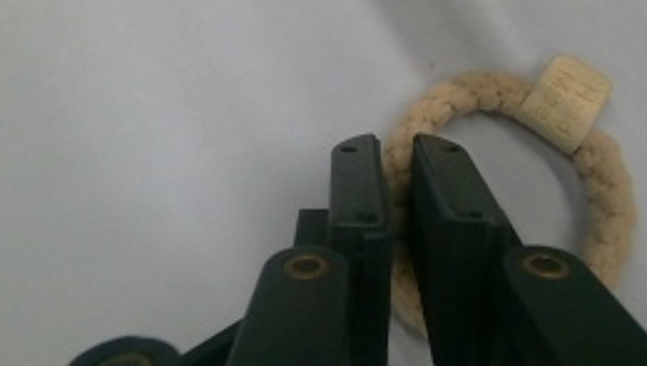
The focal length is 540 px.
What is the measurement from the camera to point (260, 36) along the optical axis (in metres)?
0.113

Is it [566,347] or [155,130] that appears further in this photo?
[155,130]

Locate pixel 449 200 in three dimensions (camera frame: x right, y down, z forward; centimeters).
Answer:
(1.7, 0.2, 7.4)

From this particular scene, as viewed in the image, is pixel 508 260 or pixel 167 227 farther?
pixel 167 227

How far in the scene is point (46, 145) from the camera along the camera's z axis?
0.110 meters

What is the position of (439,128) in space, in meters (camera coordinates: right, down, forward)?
(0.023, -0.011, 0.106)

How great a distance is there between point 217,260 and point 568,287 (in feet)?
0.221

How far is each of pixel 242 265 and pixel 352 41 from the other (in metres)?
0.051

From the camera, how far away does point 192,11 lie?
0.114m

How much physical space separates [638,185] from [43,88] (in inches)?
4.90

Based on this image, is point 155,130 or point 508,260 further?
point 155,130

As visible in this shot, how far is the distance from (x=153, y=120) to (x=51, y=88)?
0.022m

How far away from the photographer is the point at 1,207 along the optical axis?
0.109 meters

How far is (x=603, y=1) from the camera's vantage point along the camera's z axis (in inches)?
4.52

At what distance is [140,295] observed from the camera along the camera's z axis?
10.7cm

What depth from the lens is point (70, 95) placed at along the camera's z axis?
0.111 m

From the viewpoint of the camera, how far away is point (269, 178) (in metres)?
0.110
